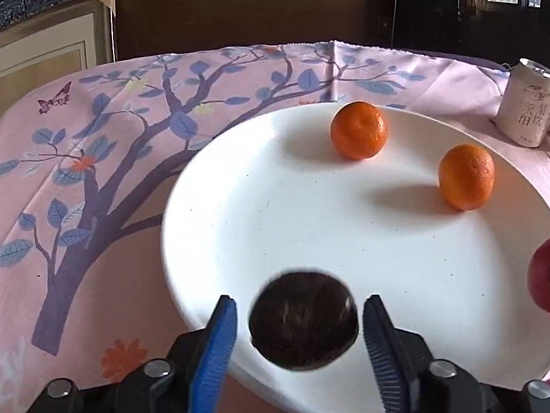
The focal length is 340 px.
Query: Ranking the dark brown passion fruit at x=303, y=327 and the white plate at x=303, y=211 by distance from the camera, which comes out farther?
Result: The white plate.
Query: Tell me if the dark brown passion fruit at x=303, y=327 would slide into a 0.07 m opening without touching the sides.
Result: Yes.
